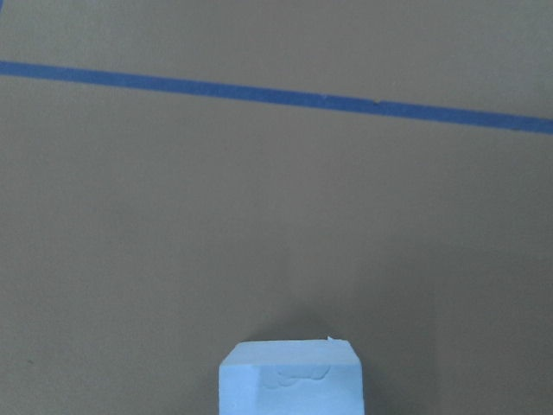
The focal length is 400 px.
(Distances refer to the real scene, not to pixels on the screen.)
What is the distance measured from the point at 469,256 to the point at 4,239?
285 millimetres

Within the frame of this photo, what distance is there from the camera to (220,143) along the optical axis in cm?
25.5

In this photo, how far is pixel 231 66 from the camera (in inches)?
10.33

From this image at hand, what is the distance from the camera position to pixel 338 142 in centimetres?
25.2

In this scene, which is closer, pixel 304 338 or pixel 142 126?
pixel 304 338

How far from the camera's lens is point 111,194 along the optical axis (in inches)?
9.94

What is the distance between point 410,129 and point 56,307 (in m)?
0.244

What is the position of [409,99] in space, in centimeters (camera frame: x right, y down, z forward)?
(8.4, -6.9, 25.4)

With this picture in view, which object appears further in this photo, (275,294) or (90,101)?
(90,101)

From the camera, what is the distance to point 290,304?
23.8cm

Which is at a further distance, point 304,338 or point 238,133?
point 238,133

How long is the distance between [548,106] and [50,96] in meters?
0.320

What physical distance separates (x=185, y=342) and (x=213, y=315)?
0.023 meters

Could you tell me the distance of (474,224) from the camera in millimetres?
241

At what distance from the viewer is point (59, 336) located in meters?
0.240

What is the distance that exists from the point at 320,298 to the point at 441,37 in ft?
0.605

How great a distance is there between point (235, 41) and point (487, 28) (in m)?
0.165

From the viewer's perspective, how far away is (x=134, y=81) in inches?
10.38

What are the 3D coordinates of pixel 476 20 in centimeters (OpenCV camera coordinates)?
(13.0, -12.3, 26.1)

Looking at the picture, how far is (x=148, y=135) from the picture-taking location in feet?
0.845

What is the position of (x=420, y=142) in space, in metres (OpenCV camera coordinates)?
(0.090, -0.042, 0.250)
